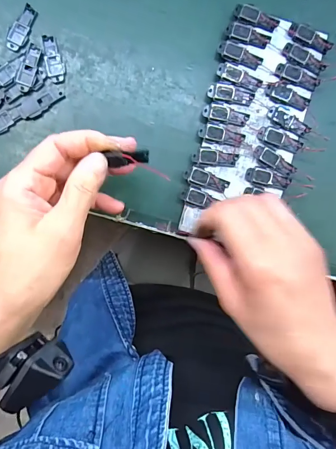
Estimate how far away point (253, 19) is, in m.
0.297
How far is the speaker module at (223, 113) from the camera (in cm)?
30.1
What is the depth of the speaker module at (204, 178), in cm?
30.2
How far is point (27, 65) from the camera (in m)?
0.294
